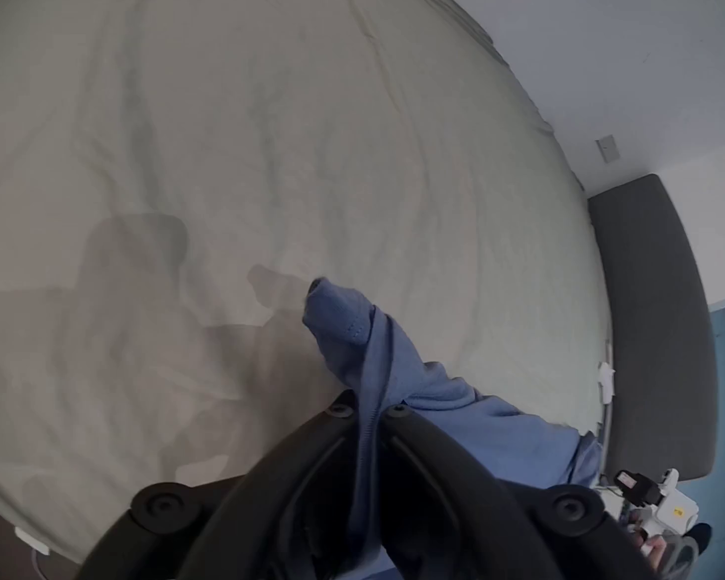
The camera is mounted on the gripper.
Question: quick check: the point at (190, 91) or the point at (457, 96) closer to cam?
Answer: the point at (190, 91)

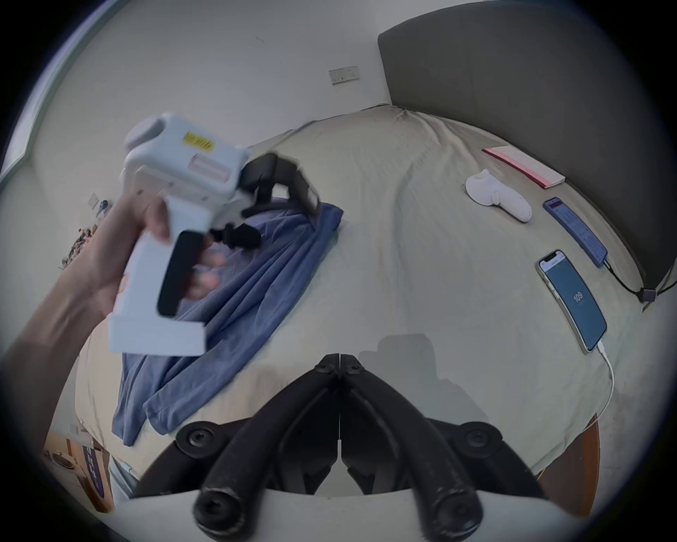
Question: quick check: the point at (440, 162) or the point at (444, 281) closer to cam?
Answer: the point at (444, 281)

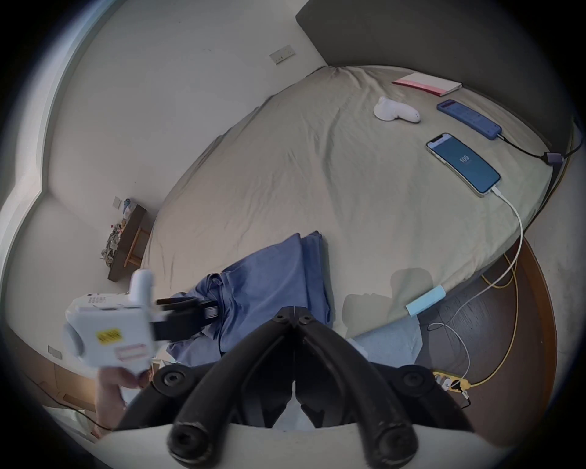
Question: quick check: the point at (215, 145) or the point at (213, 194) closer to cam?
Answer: the point at (213, 194)

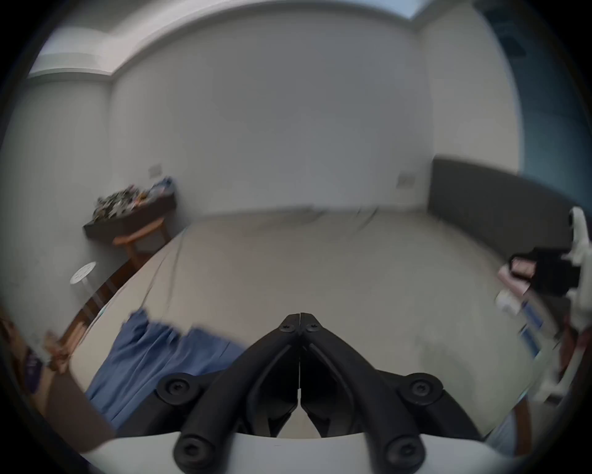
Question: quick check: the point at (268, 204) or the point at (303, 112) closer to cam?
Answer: the point at (303, 112)

